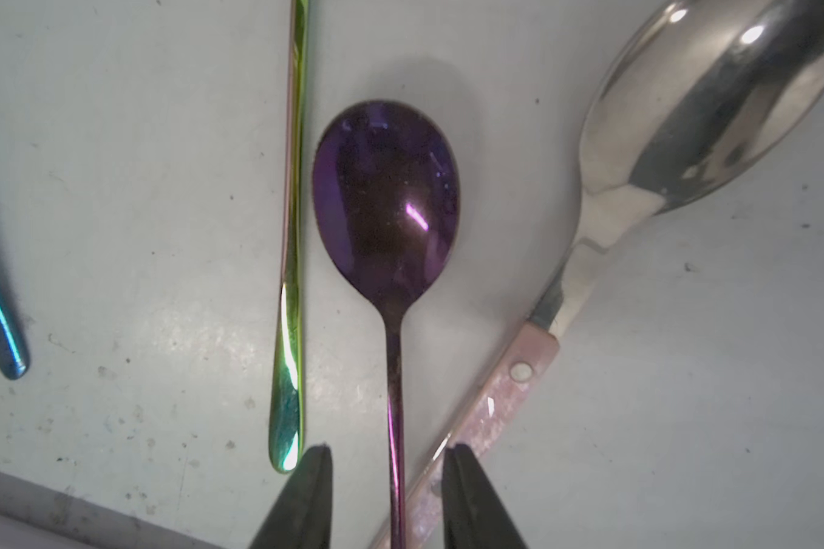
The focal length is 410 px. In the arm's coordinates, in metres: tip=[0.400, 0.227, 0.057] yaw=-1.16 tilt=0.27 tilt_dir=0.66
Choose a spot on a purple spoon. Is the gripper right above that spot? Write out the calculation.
Purple spoon: pixel (387, 199)
Where the gripper would land: (402, 393)
Error right in the image ≈ -0.004 m
Error up in the image ≈ 0.056 m
Image right, in the arm's axes = (cos(yaw), sin(yaw)) = (cos(-1.16), sin(-1.16)) = (0.399, -0.917)
Image up, in the arm's axes = (-sin(yaw), cos(yaw)) = (0.917, 0.399)
Move = error right × image right + error up × image up = -0.004 × (0.399, -0.917) + 0.056 × (0.917, 0.399) = (0.050, 0.026) m
Target = tip + move = (0.400, 0.227) + (0.050, 0.026) = (0.450, 0.253) m
Distance to move = √(0.050² + 0.026²) = 0.056 m
Lined up (within 0.02 m)? 0.056 ≥ 0.02, so no
